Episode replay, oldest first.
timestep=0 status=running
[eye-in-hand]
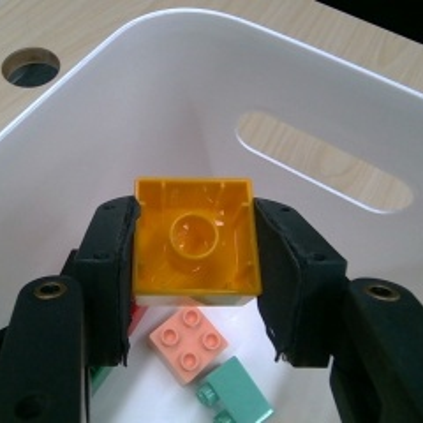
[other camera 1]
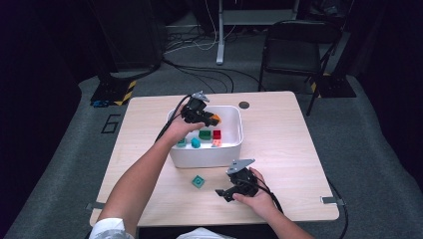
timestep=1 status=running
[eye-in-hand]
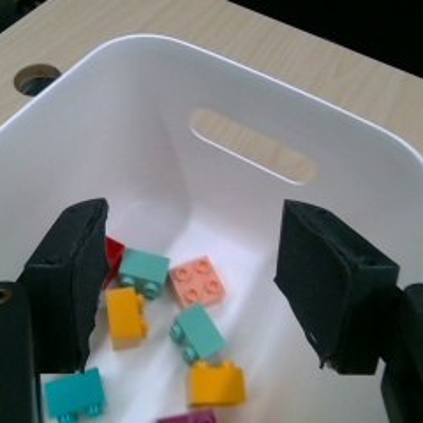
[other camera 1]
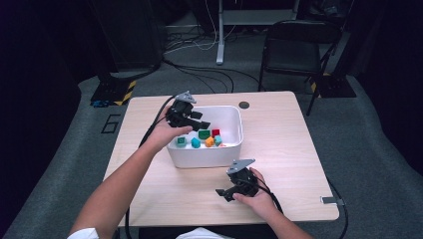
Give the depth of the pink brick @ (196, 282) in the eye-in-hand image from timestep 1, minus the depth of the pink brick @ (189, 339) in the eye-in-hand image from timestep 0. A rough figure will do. 0.06 m
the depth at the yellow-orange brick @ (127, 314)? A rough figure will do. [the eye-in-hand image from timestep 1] about 0.24 m
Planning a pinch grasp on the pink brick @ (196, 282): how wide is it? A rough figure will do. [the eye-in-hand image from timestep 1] about 0.03 m
